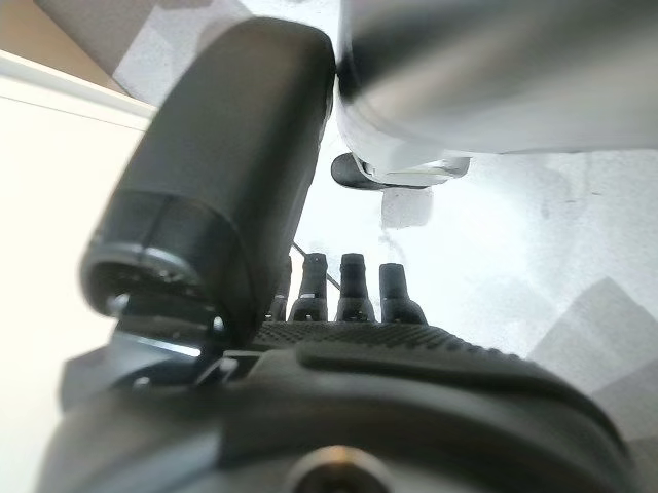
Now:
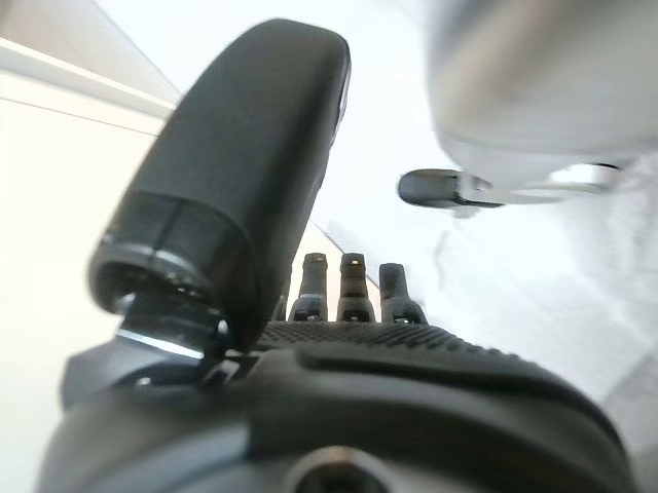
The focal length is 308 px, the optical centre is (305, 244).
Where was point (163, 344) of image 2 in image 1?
moved
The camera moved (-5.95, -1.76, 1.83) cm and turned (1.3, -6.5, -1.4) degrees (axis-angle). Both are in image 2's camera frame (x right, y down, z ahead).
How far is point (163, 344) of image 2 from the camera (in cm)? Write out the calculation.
Match in image 1: it moved, so can't triangulate
Depth ≈ 5.6 cm
